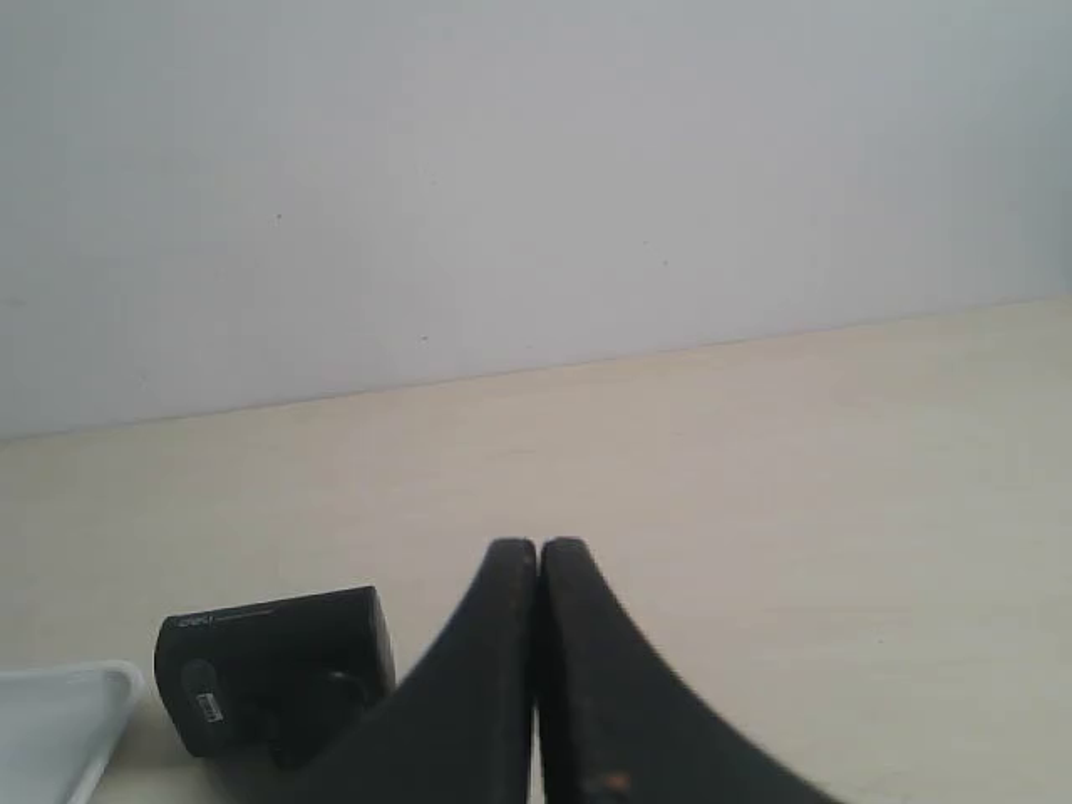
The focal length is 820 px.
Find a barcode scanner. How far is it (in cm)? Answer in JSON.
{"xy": [277, 662], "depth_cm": 35.9}
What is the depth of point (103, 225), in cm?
60.7
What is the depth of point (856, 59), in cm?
57.8
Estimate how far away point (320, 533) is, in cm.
52.2
